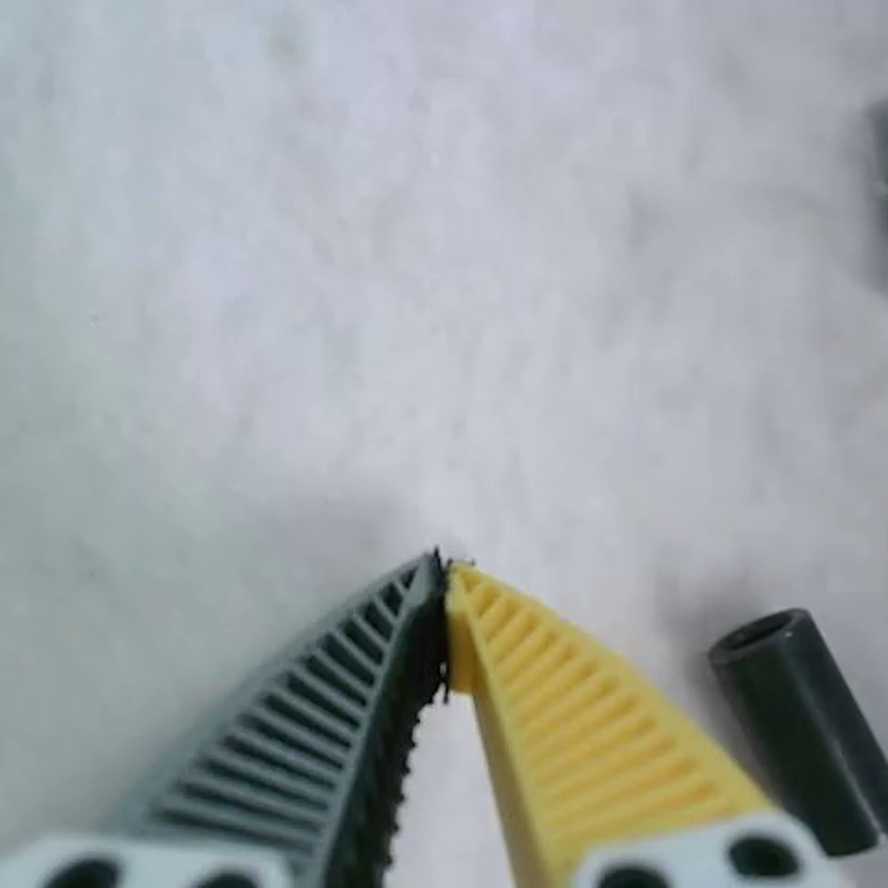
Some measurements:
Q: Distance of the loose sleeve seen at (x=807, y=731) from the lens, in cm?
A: 13 centimetres
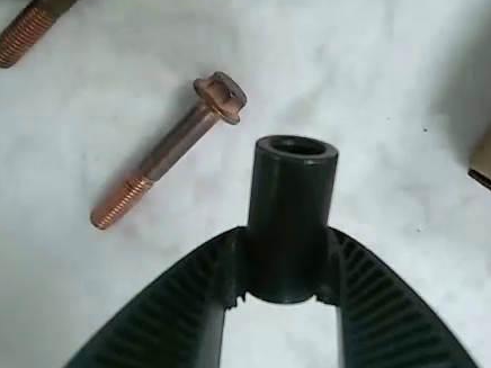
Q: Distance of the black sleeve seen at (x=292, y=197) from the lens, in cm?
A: 11 centimetres
